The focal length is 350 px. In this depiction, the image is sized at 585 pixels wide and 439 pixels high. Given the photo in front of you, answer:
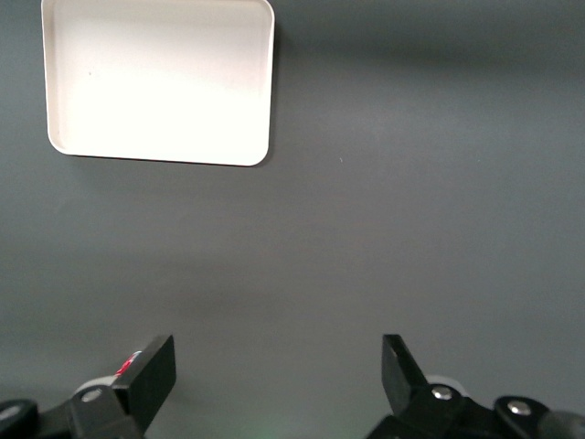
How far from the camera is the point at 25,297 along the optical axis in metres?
0.656

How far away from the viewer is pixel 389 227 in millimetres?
618

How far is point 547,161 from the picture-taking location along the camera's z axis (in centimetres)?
59.4

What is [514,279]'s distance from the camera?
2.062ft

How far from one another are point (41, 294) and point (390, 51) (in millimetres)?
760

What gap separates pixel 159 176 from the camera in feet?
2.012

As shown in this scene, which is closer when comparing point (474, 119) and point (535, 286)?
point (474, 119)

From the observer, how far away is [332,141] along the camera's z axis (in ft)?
1.959

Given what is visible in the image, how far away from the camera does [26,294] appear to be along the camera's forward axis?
0.655 metres

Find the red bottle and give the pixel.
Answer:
(128,365)

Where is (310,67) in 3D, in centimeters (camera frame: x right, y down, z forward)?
(2.2, -25.2, 57.9)

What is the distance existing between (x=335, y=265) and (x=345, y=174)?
6.42 inches

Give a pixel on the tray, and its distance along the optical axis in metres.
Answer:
(160, 81), 0.586 metres

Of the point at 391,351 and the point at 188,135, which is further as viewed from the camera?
the point at 188,135

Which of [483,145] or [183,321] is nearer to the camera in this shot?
[483,145]

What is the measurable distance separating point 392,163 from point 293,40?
0.260 meters

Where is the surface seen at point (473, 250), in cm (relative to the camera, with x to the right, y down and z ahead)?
(31.4, 5.3, 62.2)

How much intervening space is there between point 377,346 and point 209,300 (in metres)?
0.324

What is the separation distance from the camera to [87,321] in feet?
2.168
